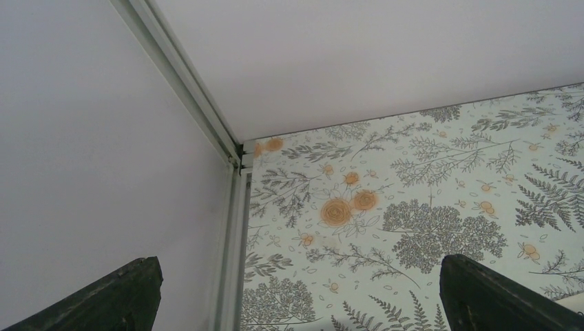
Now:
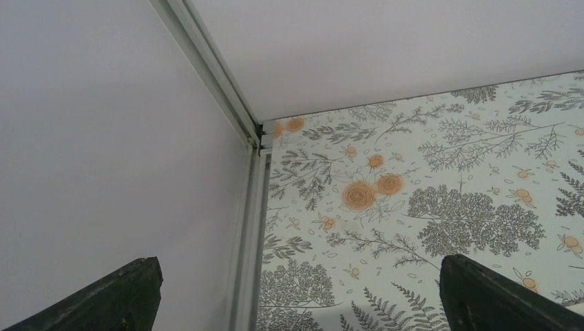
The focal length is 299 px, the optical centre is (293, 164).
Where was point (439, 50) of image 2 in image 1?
[406, 74]
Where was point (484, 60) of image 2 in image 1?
[447, 82]
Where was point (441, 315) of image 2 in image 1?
[416, 325]
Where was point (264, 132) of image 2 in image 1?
[244, 152]
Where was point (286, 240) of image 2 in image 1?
[267, 257]
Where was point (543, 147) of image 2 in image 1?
[503, 162]
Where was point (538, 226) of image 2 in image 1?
[501, 236]
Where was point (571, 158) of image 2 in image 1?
[526, 172]
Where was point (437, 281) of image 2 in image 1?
[412, 292]
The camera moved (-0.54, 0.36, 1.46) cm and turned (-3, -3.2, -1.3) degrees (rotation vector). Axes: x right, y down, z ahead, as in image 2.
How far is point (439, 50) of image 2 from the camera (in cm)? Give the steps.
Same point in image 1: (406, 74)
Lens distortion: small
With the camera's turn undone = (406, 74) rotated by (3, 3.2, 1.3) degrees = (430, 57)
Parallax in x = 430 - 439 = -9 px, too small to triangulate
Depth ≈ 38.5 cm
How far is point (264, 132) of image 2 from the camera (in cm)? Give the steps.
Same point in image 1: (244, 152)
Lens distortion: small
With the camera's turn undone = (244, 152) rotated by (3, 3.2, 1.3) degrees = (261, 136)
Parallax in y = 136 - 132 = 4 px, too small to triangulate
Depth ≈ 50.7 cm
